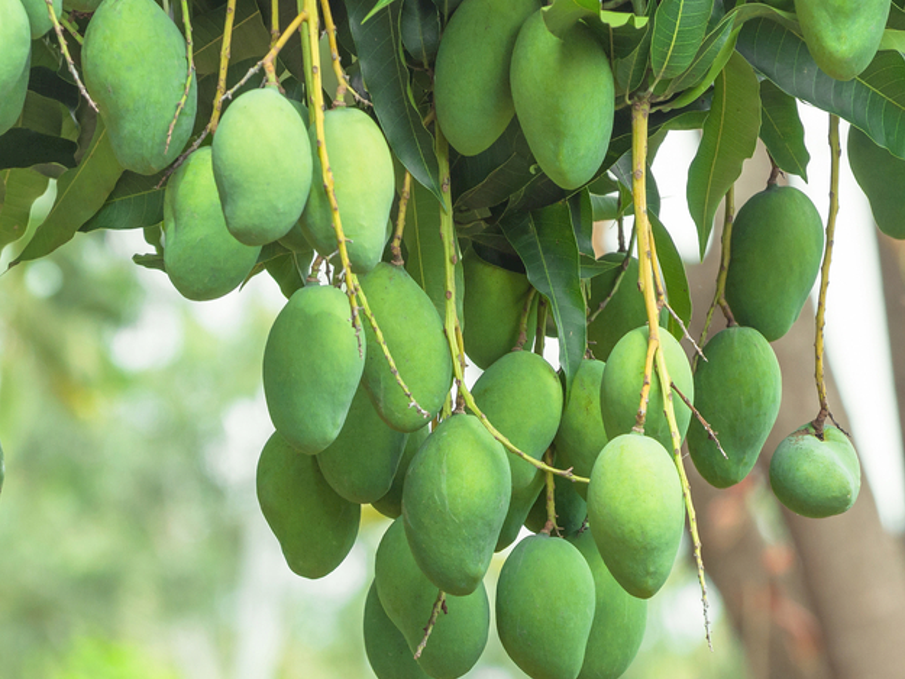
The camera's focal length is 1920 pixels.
Relative to the camera, the green mango @ column 139, row 80 sits at a depth of 1.02 m.
Of the point at column 743, row 314 and the point at column 320, row 385, the shallower in depth is the point at column 320, row 385.
Measured point to point, the green mango @ column 139, row 80 and the point at column 789, row 70 are 0.37 m apart.
Of the two, the green leaf @ column 723, row 144 and the point at column 257, row 226, the farther is the green leaf @ column 723, row 144.
In camera coordinates, the point at column 789, row 70 has a depth of 1.10 m.
